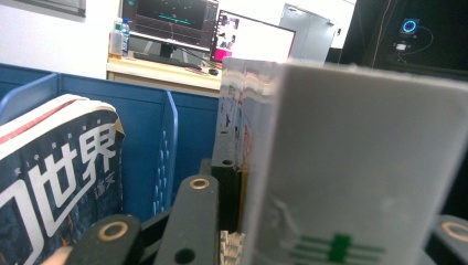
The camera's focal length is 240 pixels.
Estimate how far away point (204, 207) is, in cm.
6.7
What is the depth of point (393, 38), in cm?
132.7
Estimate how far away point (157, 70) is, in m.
1.35
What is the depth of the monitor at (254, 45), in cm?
190.4
